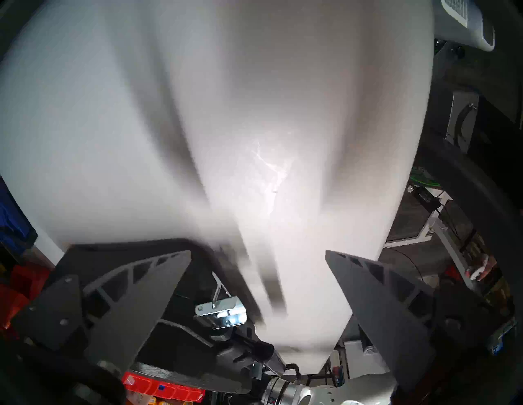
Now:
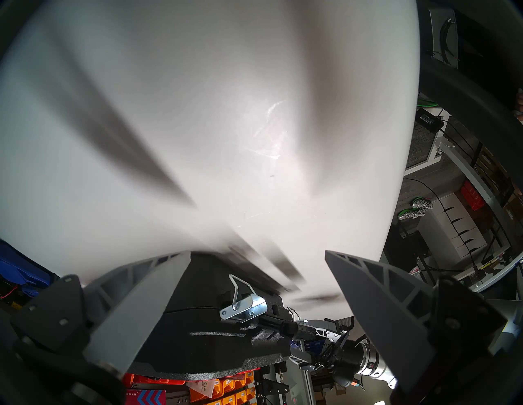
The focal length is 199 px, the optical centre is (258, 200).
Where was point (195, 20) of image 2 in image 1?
[256, 44]
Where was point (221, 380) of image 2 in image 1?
[158, 400]
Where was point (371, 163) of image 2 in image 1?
[364, 205]
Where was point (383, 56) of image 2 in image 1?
[392, 113]
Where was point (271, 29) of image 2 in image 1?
[310, 69]
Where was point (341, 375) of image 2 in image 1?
out of view
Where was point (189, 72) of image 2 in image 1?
[238, 82]
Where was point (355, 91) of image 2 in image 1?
[363, 136]
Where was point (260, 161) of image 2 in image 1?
[269, 175]
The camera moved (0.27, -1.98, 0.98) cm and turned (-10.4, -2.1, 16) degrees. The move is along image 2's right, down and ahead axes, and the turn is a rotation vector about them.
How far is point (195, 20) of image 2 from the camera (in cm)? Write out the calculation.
Same point in image 1: (256, 44)
Lens distortion: too large to triangulate
Depth ≈ 6.3 cm
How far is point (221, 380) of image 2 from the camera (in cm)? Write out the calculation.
Same point in image 1: (158, 400)
Lens distortion: too large to triangulate
Depth ≈ 62.5 cm
